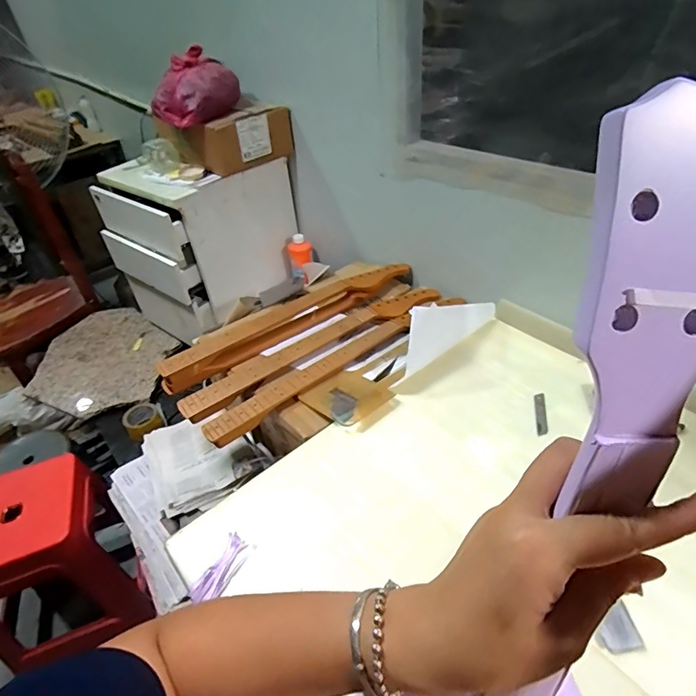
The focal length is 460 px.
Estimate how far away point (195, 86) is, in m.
1.079
